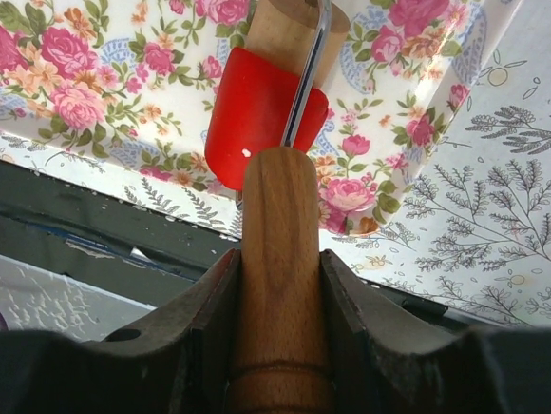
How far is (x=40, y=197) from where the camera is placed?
344 millimetres

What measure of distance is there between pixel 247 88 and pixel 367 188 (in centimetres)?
11.3

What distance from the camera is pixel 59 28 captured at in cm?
23.0

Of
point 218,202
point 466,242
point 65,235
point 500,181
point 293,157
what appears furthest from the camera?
point 65,235

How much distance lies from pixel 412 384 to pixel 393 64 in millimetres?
194

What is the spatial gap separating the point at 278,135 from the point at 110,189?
18.1 cm

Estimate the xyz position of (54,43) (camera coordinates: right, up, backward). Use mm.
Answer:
(-127, 94, -237)

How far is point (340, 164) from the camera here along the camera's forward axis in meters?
0.255

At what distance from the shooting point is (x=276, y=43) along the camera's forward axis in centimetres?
16.7

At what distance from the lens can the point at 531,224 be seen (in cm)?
25.2

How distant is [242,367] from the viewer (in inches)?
4.11

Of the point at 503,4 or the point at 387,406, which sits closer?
the point at 387,406

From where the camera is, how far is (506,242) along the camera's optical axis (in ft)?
0.867

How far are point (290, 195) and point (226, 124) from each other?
0.261 ft

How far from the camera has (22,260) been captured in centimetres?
40.0

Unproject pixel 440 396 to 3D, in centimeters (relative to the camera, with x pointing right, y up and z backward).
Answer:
(1.9, -2.2, -4.6)

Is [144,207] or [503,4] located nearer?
[503,4]

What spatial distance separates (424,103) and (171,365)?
201mm

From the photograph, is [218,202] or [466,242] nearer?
[466,242]

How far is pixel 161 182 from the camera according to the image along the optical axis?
0.993 feet

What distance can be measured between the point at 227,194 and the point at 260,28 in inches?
5.47

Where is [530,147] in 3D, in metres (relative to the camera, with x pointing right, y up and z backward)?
(0.142, 0.033, -0.224)

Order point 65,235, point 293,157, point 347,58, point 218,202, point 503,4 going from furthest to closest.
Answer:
1. point 65,235
2. point 218,202
3. point 347,58
4. point 503,4
5. point 293,157
